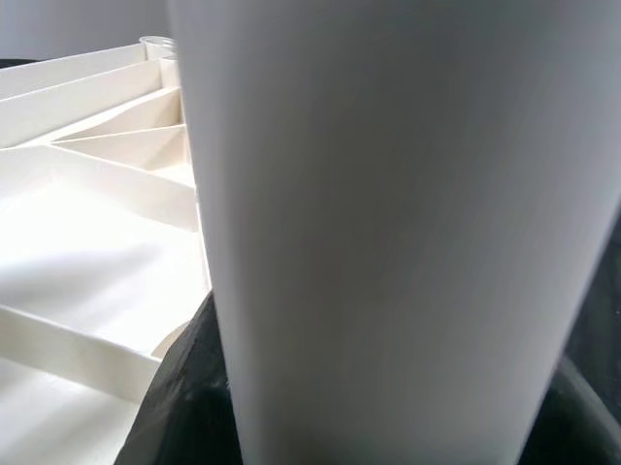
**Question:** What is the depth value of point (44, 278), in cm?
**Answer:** 19.8 centimetres

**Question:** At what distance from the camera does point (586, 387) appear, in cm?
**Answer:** 6.1 centimetres

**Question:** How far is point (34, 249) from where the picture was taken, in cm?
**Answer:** 21.8 centimetres

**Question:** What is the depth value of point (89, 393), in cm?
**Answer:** 15.5 centimetres

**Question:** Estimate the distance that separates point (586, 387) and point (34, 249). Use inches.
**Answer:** 9.9 inches

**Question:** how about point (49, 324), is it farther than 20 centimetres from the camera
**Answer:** no

